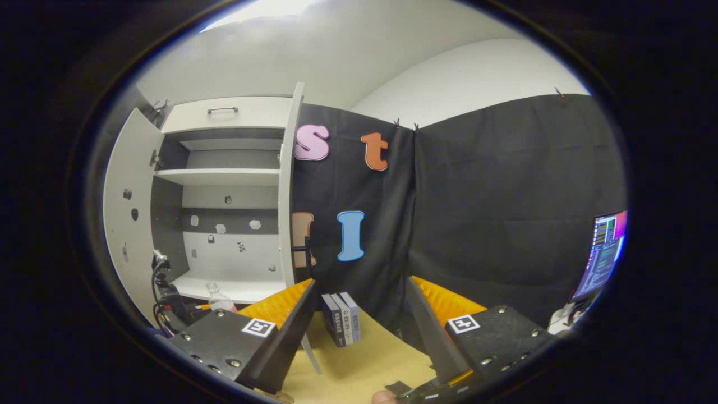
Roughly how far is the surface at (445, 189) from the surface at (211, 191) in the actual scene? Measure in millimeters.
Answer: approx. 1189 mm
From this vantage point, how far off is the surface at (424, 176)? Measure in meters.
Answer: approx. 1.058 m
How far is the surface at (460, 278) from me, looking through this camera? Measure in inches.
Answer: approx. 30.2 in
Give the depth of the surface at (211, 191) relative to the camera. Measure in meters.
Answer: approx. 0.593 m
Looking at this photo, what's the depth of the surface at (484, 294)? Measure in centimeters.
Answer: approx. 63.2 cm
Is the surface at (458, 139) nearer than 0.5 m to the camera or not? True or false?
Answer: false
